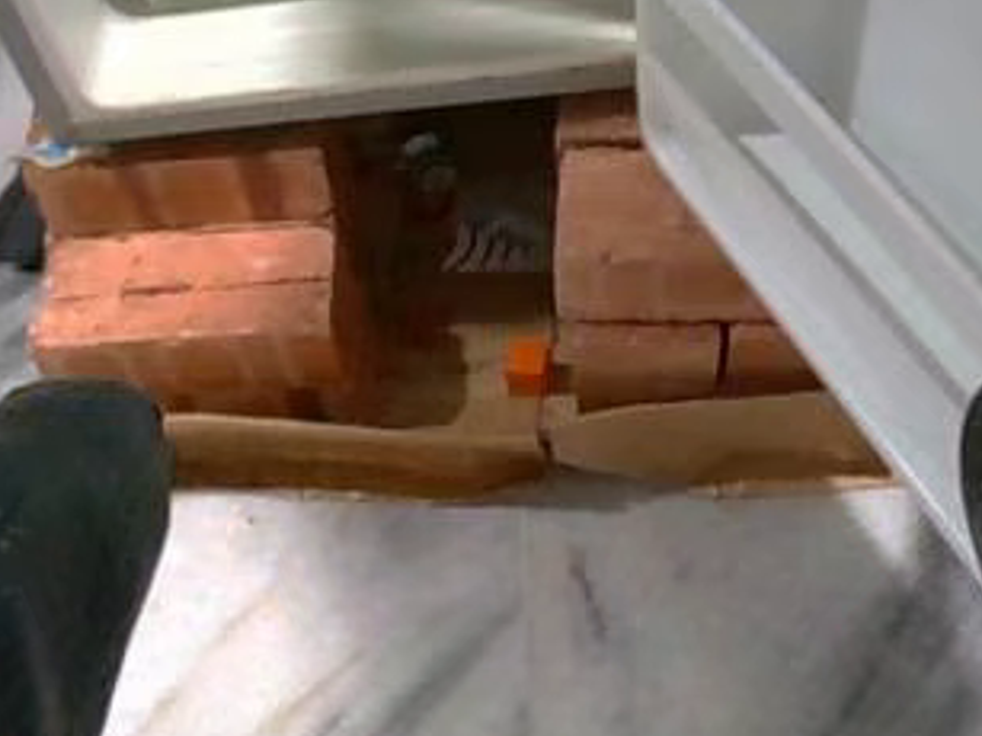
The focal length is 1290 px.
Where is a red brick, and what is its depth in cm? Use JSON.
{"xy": [622, 366], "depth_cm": 81.3}
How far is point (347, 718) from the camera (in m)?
0.793
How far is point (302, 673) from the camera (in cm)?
81.4
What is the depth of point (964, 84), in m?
0.511
